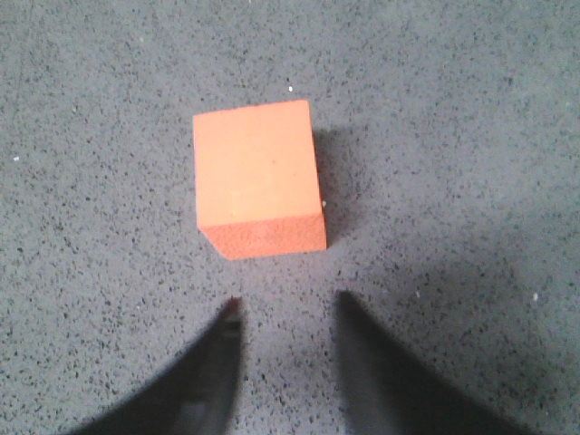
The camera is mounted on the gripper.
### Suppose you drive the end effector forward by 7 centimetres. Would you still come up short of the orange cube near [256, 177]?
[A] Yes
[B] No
A

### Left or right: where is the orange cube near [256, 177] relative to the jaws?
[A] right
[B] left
B

